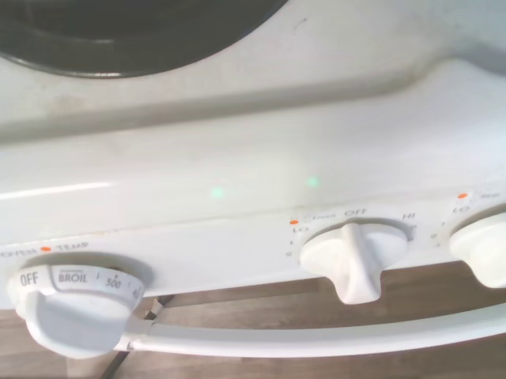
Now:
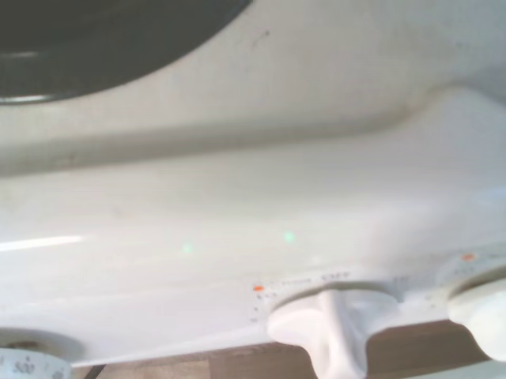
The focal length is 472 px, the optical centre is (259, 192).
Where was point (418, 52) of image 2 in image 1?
[421, 32]
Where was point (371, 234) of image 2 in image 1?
[383, 173]
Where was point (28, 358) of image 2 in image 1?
[116, 276]
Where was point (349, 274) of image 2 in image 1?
[366, 210]
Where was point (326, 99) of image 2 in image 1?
[348, 70]
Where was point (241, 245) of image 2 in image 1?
[283, 182]
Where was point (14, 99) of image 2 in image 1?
[113, 74]
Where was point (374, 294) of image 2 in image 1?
[387, 228]
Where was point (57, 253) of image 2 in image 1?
[149, 186]
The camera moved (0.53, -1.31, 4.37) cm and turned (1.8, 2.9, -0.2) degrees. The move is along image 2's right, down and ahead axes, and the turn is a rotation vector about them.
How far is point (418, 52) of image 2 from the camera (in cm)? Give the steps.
Same point in image 1: (421, 32)
Lens distortion: small
Without the rotation = (421, 32) rotated by (-1.8, -2.9, 0.2) degrees = (394, 51)
Disparity in x = 394 - 418 = -24 px
Pixels from centre = 394 - 259 = 135 px
Depth = (focal length * move right - pixels from centre * move ahead) / disparity = (472 * 0.53 - 135 * 4.37) / (-24) = (250.16 - 589.95) / (-24) = -339.79 / (-24) = 14.2 cm
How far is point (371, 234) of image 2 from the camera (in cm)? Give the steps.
Same point in image 1: (383, 173)
Lens distortion: small
Without the rotation = (383, 173) rotated by (-1.8, -2.9, 0.2) degrees = (358, 188)
Disparity in y = 188 - 234 = -46 px
Pixels from centre = 188 - 192 = -4 px
Depth = (focal length * move down - pixels from centre * move ahead) / disparity = (472 * (-1.31) - (-4) * 4.37) / (-46) = (-618.32 - (-17.48)) / (-46) = -600.84 / (-46) = 13.1 cm
